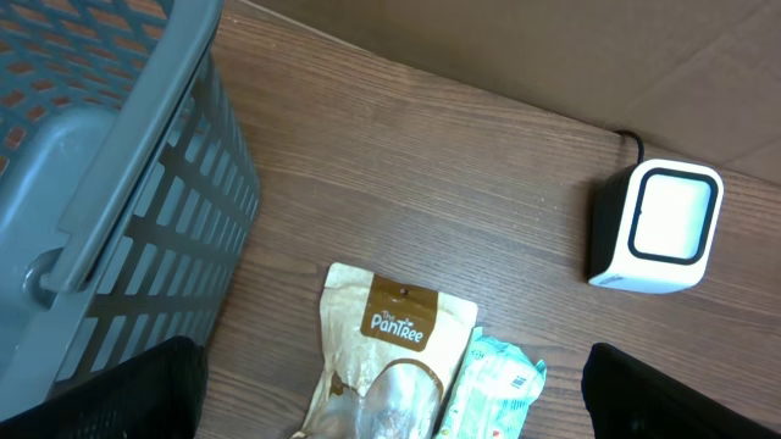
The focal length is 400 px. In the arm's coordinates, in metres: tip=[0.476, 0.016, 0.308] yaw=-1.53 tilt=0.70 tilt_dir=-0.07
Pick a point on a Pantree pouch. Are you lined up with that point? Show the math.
Pantree pouch: at (397, 324)
Where the gripper would land if it went straight down: (363, 329)
Offset right in the image ≈ 0.031 m
Offset up in the image ≈ 0.004 m
Image right, in the arm's axes = (cos(yaw), sin(yaw)) = (cos(-1.53), sin(-1.53)) = (0.041, -0.999)
Image up, in the arm's axes = (-sin(yaw), cos(yaw)) = (0.999, 0.041)
Move = offset right × image right + offset up × image up = 0.031 × (0.041, -0.999) + 0.004 × (0.999, 0.041) = (0.005, -0.031) m
Goal = tip + move = (0.476, 0.016) + (0.005, -0.031) = (0.481, -0.015) m
Length of the move = √(0.005² + (-0.031)²) = 0.031 m
Lined up (within 0.02 m)? 0.031 ≥ 0.02, so no
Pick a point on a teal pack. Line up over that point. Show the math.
Teal pack: at (500, 382)
Where the gripper would land if it went straight down: (363, 329)
Offset right in the image ≈ 0.131 m
Offset up in the image ≈ -0.048 m
Image right, in the arm's axes = (cos(yaw), sin(yaw)) = (cos(-1.53), sin(-1.53)) = (0.041, -0.999)
Image up, in the arm's axes = (-sin(yaw), cos(yaw)) = (0.999, 0.041)
Move = offset right × image right + offset up × image up = 0.131 × (0.041, -0.999) + (-0.048) × (0.999, 0.041) = (-0.043, -0.133) m
Goal = tip + move = (0.476, 0.016) + (-0.043, -0.133) = (0.433, -0.117) m
Length of the move = √((-0.043)² + (-0.133)²) = 0.140 m
Lined up to begin with (within 0.02 m)? 0.140 ≥ 0.02, so no
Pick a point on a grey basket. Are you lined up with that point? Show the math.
Grey basket: at (131, 187)
Where the gripper would land if it went straight down: (363, 329)
Offset right in the image ≈ -0.094 m
Offset up in the image ≈ 0.058 m
Image right, in the arm's axes = (cos(yaw), sin(yaw)) = (cos(-1.53), sin(-1.53)) = (0.041, -0.999)
Image up, in the arm's axes = (-sin(yaw), cos(yaw)) = (0.999, 0.041)
Move = offset right × image right + offset up × image up = -0.094 × (0.041, -0.999) + 0.058 × (0.999, 0.041) = (0.054, 0.096) m
Goal = tip + move = (0.476, 0.016) + (0.054, 0.096) = (0.530, 0.112) m
Length of the move = √(0.054² + 0.096²) = 0.110 m
Lined up (within 0.02 m)? 0.110 ≥ 0.02, so no
